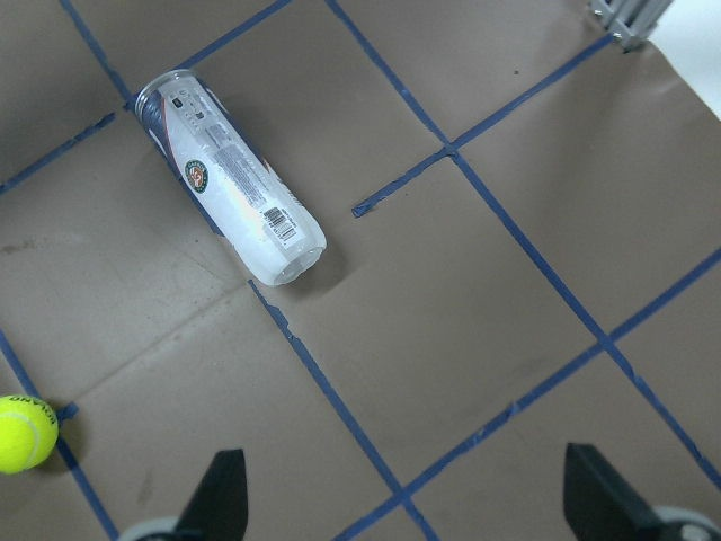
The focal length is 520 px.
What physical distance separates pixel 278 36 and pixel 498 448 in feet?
1.567

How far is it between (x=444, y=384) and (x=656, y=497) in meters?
0.210

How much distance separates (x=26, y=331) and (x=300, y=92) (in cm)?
36.9

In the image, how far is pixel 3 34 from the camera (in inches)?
23.00

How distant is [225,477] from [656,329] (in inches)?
18.67

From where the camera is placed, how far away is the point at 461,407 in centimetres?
48.5

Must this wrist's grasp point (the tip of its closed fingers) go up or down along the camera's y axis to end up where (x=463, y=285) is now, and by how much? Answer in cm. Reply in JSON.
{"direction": "up", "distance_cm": 4.2}

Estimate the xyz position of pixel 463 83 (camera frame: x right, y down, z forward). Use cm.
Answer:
(10.1, -19.2, 54.5)

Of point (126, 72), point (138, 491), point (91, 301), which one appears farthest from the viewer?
point (126, 72)

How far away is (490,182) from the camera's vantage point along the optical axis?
0.524m

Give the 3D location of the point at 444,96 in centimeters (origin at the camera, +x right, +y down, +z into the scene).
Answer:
(8.1, -17.8, 54.4)

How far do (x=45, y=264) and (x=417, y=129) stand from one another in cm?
40.6

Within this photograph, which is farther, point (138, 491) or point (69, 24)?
point (69, 24)

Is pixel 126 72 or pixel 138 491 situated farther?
pixel 126 72

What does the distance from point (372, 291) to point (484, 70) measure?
262 millimetres

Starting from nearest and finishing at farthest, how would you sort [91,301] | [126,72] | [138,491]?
[138,491] → [91,301] → [126,72]

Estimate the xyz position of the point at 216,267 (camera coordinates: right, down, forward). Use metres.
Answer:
(-0.151, 0.001, 0.522)

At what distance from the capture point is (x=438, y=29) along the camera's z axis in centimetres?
55.8

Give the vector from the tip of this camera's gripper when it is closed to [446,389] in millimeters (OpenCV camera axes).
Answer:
(64, 55, 329)

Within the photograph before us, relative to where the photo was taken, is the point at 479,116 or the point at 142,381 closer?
the point at 142,381

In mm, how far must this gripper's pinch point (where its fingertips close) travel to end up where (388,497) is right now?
348

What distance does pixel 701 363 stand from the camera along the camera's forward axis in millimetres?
482

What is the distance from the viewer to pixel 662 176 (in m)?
0.516

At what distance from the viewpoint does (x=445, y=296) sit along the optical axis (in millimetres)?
505

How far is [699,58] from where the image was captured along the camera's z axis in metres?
0.536

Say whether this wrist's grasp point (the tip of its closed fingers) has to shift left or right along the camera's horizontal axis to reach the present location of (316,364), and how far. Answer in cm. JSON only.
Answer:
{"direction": "left", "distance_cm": 6.0}

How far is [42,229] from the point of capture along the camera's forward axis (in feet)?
1.765
